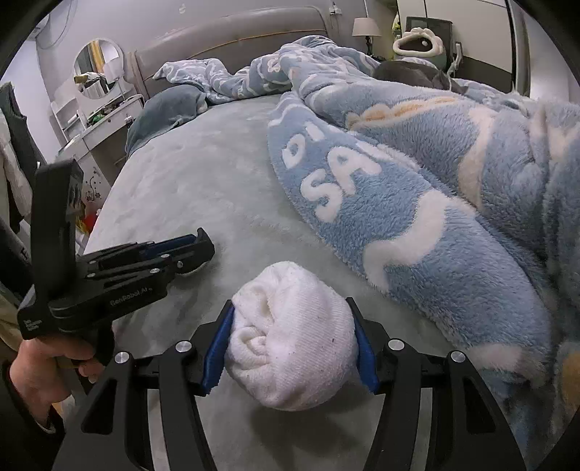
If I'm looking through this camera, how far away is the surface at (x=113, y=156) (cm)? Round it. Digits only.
122
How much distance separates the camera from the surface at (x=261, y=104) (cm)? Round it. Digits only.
58
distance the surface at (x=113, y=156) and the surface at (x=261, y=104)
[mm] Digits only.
1446
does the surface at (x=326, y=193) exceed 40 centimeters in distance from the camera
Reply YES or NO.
NO
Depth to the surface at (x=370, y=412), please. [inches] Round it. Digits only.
4
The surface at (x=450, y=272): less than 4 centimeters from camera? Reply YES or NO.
NO
